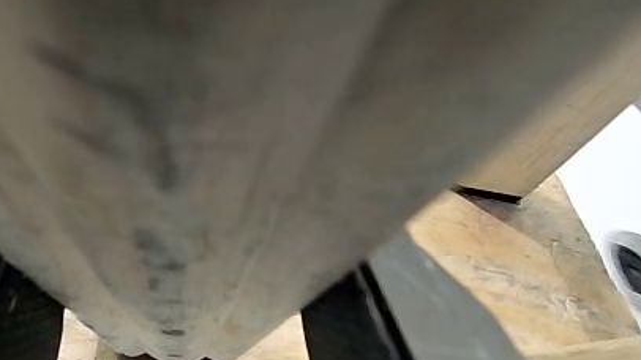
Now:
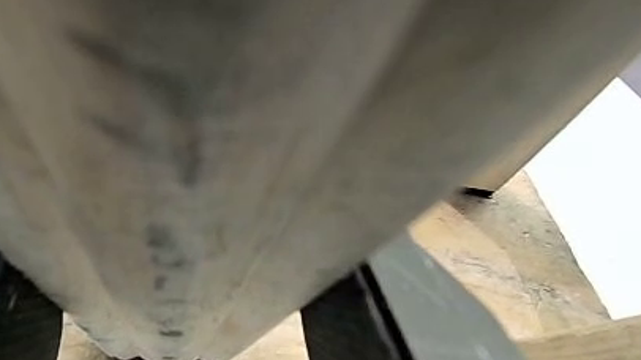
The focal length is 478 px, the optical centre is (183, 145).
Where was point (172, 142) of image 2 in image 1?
moved
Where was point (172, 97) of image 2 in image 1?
moved
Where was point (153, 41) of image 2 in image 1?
moved
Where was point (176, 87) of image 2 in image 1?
moved
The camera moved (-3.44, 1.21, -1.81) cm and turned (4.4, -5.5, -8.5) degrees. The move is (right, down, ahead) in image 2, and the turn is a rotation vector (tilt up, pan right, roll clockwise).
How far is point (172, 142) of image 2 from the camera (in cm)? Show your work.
Match in image 1: it moved, so can't triangulate
Depth by eye ≈ 4.2 cm
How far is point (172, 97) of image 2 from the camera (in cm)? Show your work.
Match in image 1: it moved, so can't triangulate
Depth by eye ≈ 3.8 cm
